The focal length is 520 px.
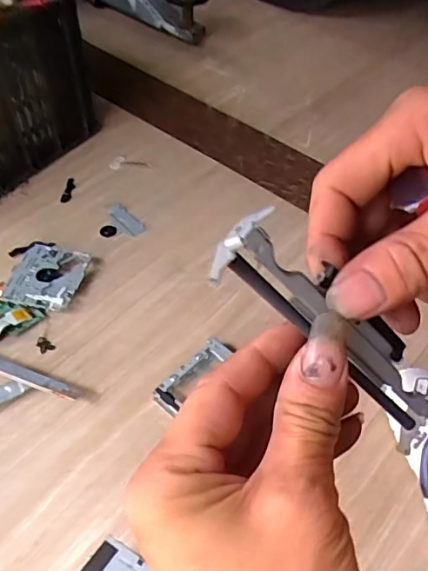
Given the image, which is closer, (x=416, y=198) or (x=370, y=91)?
(x=416, y=198)

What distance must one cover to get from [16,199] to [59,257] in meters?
0.215

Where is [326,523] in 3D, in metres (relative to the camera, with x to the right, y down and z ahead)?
(0.034, 0.072, 0.151)

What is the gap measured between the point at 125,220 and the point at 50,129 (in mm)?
260

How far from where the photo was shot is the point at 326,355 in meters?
0.184

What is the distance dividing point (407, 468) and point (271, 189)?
23.97 inches

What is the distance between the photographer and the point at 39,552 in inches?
25.66

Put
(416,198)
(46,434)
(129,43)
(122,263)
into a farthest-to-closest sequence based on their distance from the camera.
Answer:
1. (129,43)
2. (122,263)
3. (46,434)
4. (416,198)

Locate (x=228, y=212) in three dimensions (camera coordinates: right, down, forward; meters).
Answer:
(0.030, -0.142, 1.051)

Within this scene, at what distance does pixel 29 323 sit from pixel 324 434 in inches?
30.23

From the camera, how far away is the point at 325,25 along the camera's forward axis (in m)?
1.441

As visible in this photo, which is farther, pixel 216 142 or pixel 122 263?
pixel 216 142

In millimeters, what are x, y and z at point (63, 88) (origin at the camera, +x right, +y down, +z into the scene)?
(-289, -379, 1073)

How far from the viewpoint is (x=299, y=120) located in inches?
49.19

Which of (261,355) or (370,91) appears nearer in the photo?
(261,355)

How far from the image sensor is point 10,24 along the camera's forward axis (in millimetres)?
925

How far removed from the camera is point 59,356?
831mm

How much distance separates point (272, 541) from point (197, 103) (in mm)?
1220

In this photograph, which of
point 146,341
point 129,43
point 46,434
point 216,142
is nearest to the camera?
point 46,434

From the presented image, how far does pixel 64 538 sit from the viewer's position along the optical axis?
66.3 cm

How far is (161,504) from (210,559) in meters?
0.022

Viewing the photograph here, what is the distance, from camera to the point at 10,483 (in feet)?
2.313

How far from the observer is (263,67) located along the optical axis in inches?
58.10
